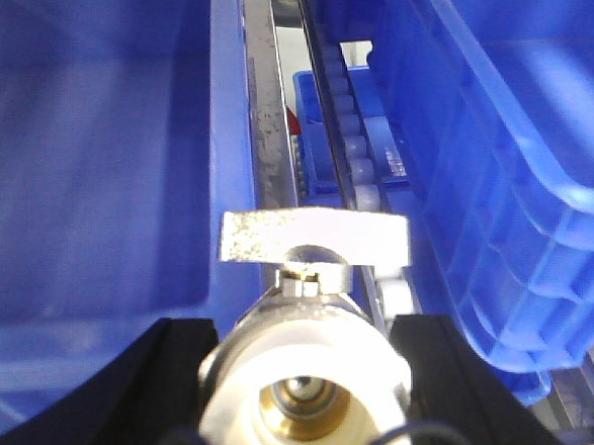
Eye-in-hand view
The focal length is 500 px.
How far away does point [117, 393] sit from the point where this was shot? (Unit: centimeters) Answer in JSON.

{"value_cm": 8.0}

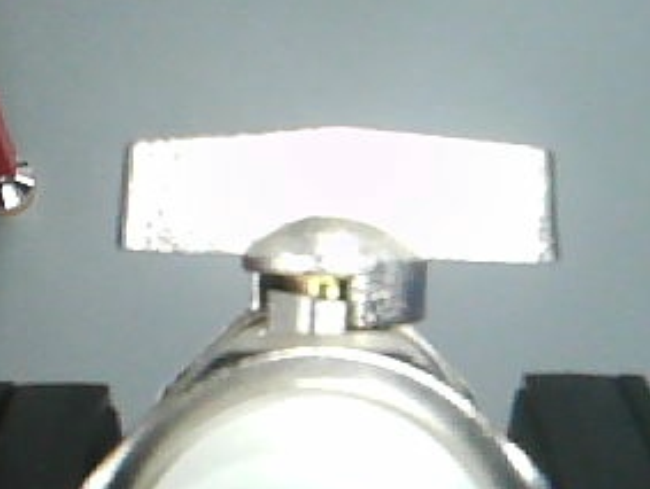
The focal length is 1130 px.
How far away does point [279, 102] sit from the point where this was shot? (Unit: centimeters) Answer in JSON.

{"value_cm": 139.5}

